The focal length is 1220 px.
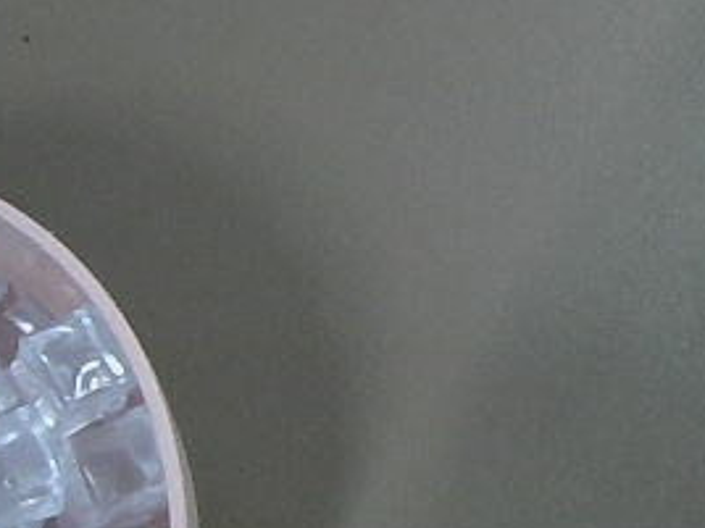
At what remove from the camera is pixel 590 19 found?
38.5cm

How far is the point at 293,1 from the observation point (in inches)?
15.93

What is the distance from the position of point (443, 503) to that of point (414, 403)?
30 millimetres

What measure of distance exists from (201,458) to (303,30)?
14.1cm

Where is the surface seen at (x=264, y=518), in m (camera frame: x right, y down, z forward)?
(-0.025, 0.073, 0.358)

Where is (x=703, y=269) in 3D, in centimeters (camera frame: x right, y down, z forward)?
(10.5, 0.2, 35.7)

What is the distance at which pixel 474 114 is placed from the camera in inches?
15.07

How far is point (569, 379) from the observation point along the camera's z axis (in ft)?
1.164

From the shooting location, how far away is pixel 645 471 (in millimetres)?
344

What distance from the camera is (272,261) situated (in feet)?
1.246

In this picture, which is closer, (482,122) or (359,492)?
(359,492)

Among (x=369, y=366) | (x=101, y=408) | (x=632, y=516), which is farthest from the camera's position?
(x=369, y=366)

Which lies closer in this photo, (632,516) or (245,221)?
(632,516)

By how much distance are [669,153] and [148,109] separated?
16.8 centimetres

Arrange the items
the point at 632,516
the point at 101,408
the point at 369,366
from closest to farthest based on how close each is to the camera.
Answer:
the point at 101,408, the point at 632,516, the point at 369,366

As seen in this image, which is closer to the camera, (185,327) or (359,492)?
(359,492)

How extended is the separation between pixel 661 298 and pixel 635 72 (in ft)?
0.244

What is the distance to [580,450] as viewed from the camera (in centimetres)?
34.9

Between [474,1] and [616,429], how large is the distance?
146mm

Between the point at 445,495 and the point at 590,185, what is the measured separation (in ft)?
0.340

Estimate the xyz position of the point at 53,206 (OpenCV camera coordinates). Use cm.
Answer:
(-9.4, -1.9, 39.8)

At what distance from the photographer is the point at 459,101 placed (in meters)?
0.385

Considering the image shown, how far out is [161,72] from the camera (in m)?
0.405
